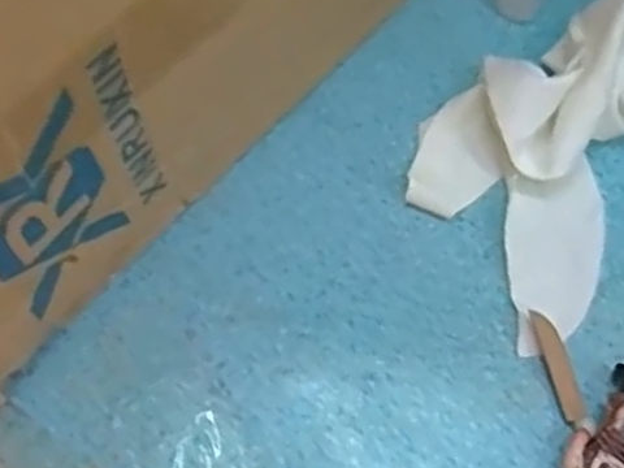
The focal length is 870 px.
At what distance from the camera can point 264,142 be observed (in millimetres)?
392

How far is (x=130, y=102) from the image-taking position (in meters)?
0.300

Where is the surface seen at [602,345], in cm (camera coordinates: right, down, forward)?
(11.6, 4.4, 33.5)

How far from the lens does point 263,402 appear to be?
332 millimetres

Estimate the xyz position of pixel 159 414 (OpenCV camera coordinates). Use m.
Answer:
(-0.057, 0.069, 0.333)

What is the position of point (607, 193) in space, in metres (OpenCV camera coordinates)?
(0.128, -0.017, 0.367)

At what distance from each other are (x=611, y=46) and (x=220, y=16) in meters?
0.161

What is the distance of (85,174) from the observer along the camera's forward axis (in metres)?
0.303

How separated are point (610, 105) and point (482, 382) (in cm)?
12.7

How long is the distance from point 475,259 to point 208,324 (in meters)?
0.112

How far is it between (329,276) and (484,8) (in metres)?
0.159

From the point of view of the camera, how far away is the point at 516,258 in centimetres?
35.3

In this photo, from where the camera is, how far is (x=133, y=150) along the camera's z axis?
318 millimetres

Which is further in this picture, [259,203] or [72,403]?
[259,203]

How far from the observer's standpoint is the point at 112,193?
322mm

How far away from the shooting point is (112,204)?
0.327 meters

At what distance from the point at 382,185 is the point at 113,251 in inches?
4.53

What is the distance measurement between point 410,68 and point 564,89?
0.076 m

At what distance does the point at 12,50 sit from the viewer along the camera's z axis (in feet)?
0.785
